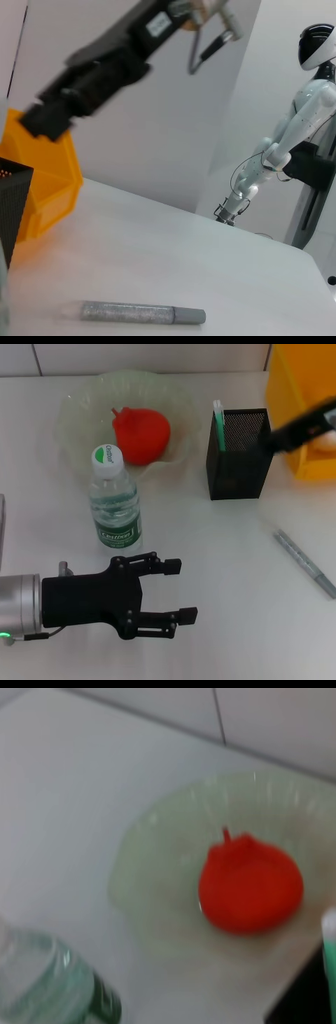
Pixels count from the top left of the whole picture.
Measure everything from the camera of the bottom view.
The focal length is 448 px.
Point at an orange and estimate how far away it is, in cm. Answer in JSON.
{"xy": [250, 885], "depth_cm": 33.9}
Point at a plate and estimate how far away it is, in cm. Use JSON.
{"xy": [149, 858], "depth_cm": 41.6}
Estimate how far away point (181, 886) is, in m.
0.413
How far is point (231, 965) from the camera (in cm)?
36.5
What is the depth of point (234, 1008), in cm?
34.3
